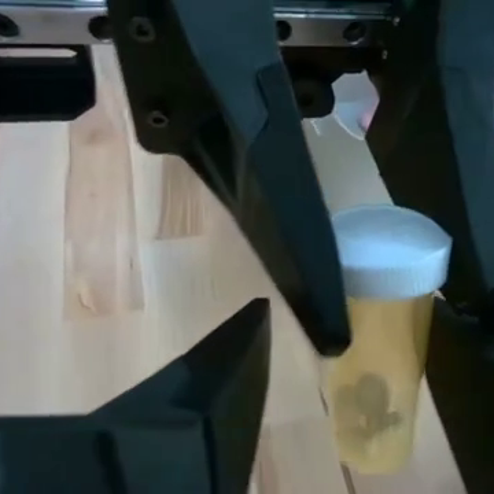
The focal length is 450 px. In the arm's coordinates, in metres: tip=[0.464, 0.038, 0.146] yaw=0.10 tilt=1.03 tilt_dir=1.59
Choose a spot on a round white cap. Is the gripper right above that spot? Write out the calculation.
Round white cap: at (394, 244)
Going straight down, the gripper lands at: (353, 320)
Gap right in the image ≈ 0.000 m
Gap up in the image ≈ -0.003 m
Image right, in the arm's axes = (cos(yaw), sin(yaw)) = (cos(0.10), sin(0.10)) = (0.995, 0.100)
Image up, in the arm's axes = (-sin(yaw), cos(yaw)) = (-0.100, 0.995)
Move = gap right · image right + gap up · image up = 0.000 · (0.995, 0.100) + (-0.003) · (-0.100, 0.995) = (0.000, -0.003) m
New position = tip + move = (0.464, 0.038) + (0.000, -0.003) = (0.464, 0.035) m
Distance to move = √(0.000² + (-0.003)²) = 0.003 m
Lined up (within 0.02 m)? 0.003 < 0.02, so yes
